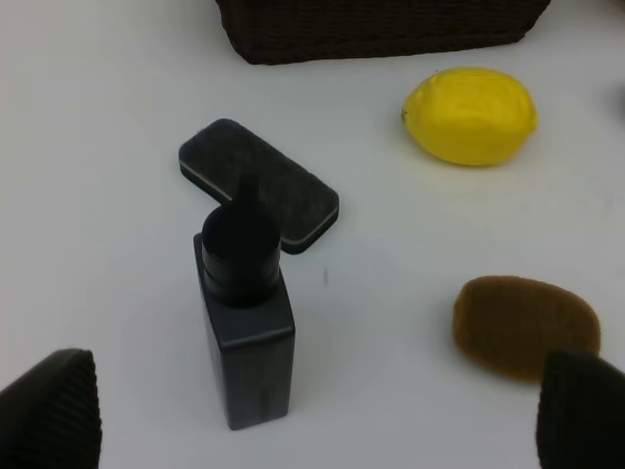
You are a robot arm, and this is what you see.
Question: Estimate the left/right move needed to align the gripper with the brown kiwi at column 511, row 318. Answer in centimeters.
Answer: For the brown kiwi at column 511, row 318: 11.5 cm to the right.

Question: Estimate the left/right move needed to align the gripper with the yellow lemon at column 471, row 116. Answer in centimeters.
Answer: For the yellow lemon at column 471, row 116: 11.1 cm to the right.

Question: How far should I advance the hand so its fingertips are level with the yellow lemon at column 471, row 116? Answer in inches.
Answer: 13.0 in forward.

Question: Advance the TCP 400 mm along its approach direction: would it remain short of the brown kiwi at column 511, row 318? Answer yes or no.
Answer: No.

